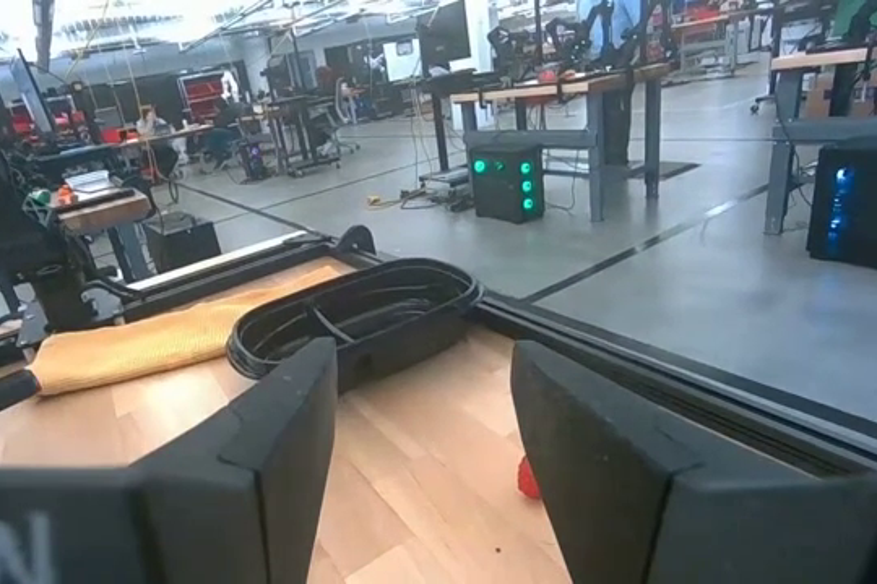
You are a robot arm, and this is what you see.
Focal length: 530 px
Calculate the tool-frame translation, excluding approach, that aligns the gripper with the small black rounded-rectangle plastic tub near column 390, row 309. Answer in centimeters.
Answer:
Go 0.8 centimeters to the right and 15.8 centimeters down.
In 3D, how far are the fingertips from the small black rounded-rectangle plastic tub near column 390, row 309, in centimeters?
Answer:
Estimated at 44.4 centimeters.
